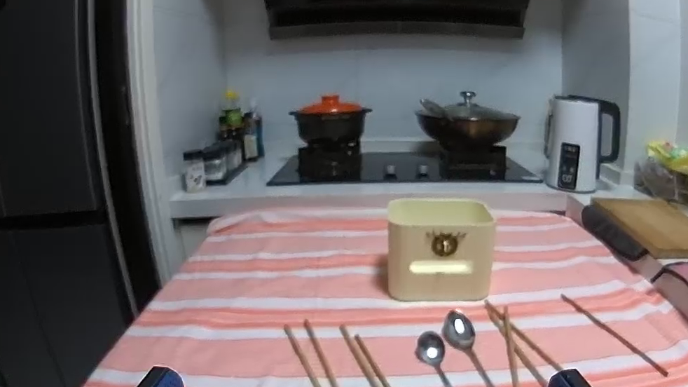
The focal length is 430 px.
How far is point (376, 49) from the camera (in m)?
1.444
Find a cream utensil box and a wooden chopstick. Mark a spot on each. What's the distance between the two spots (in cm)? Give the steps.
Cream utensil box: pixel (442, 242), depth ≈ 62.7 cm
Wooden chopstick: pixel (325, 365), depth ≈ 52.2 cm
Difference across the image ≈ 22.4 cm
Depth difference = 62.7 − 52.2 = 10.5 cm
Distance = √(difference across the image² + depth difference²) = √(22.4² + 10.5²) = 24.7 cm
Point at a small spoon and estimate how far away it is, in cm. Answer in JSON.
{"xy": [430, 346], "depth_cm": 52.8}
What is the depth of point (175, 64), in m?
1.050
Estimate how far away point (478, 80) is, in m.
1.474
